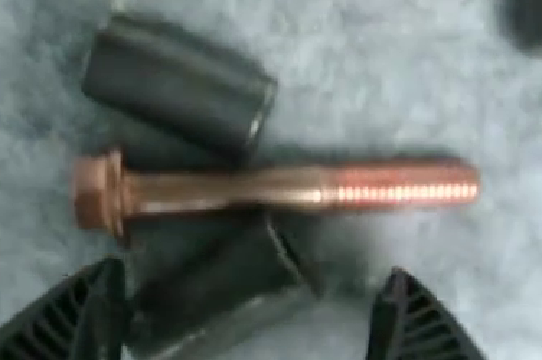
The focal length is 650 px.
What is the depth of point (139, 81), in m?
0.119
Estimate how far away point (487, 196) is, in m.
0.123
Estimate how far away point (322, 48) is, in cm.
12.8
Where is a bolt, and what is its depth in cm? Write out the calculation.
Pixel: (113, 196)
Endpoints: (72, 193), (448, 205)
Span in the image = √((448 − 72)² + (205 − 193)²) = 376 px
Physical span ≈ 7.0 cm
Distance from the camera = focal length × physical span ÷ span in the image = 650 × 7.0 ÷ 376 = 12.1 cm
